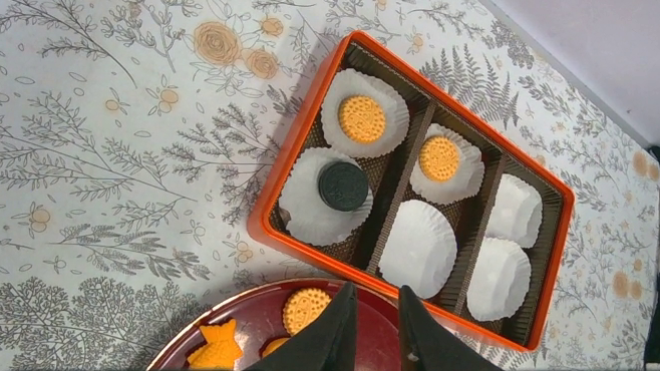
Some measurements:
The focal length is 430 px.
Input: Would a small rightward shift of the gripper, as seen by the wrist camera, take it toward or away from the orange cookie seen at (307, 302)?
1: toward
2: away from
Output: 2
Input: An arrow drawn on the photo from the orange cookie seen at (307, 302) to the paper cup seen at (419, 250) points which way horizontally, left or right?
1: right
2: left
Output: 1
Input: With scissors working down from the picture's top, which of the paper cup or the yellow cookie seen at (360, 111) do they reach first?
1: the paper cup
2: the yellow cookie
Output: 2
